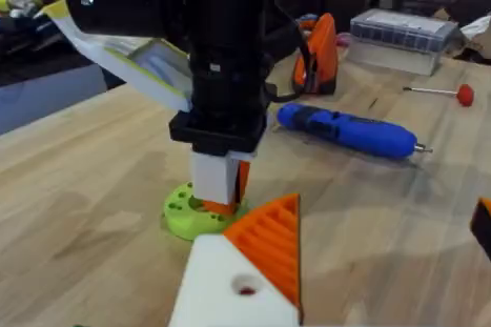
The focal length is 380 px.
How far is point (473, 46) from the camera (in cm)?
126.3
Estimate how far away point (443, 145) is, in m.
0.572
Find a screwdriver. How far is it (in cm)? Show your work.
Position in the image: (347, 128)
Edge pixels: (277, 116), (424, 148)
Size in the image = √((424 − 277)² + (148 − 116)²) = 150 px
True size ≈ 21.6 cm
Distance from the camera = focal length × true size ÷ size in the image = 380 × 21.6 ÷ 150 = 54.7 cm
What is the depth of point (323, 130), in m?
0.547
